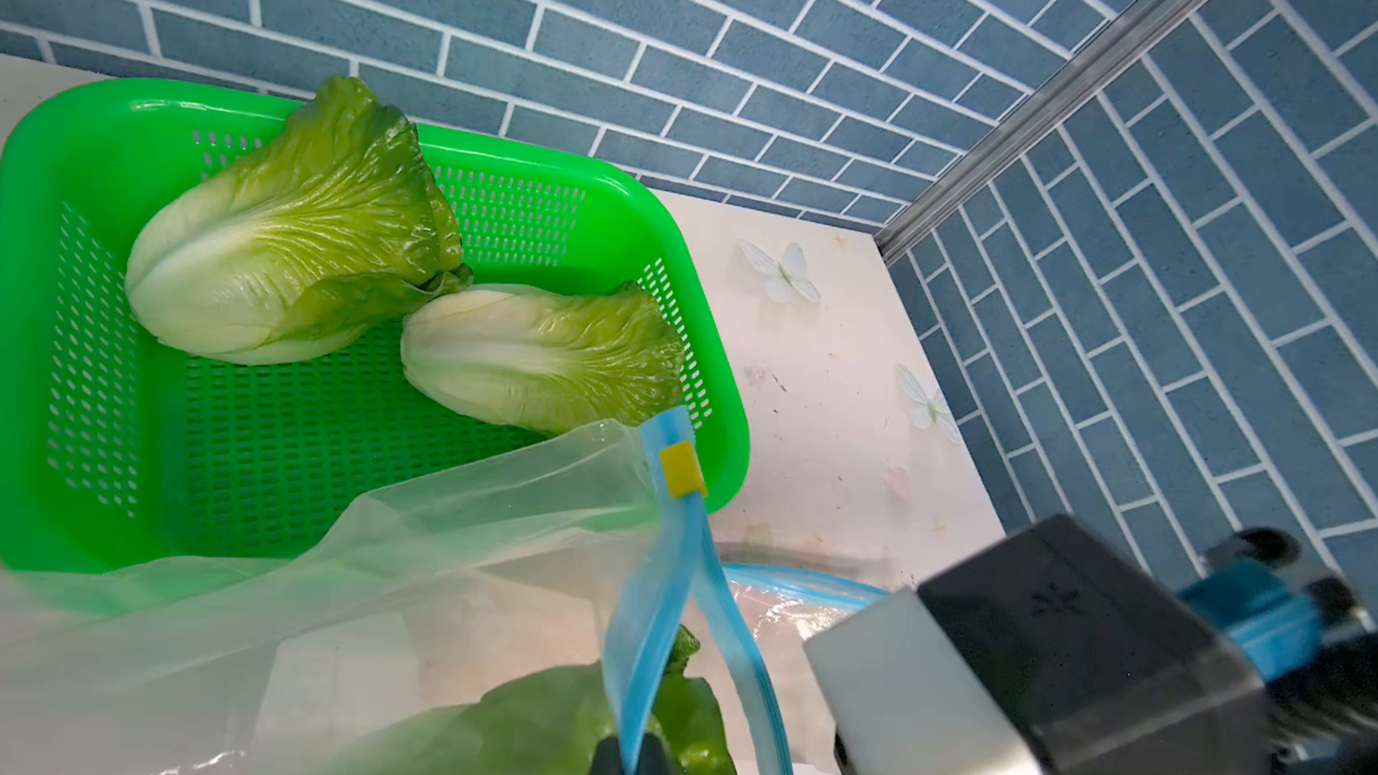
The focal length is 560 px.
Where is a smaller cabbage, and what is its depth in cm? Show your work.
Pixel: (540, 360)
Edge pixels: (401, 357), (684, 361)
Size in the image = √((684 - 401)² + (361 - 357)²) = 283 px
True size ≈ 17.4 cm
Distance = focal length · true size / size in the image = 560 · 17.4 / 283 = 34.4 cm
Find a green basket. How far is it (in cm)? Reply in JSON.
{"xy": [37, 128], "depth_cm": 25.6}
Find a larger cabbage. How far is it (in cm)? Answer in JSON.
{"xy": [283, 232], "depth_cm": 28.2}
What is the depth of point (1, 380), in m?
0.217
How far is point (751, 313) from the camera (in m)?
0.597
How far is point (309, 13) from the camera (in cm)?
38.8
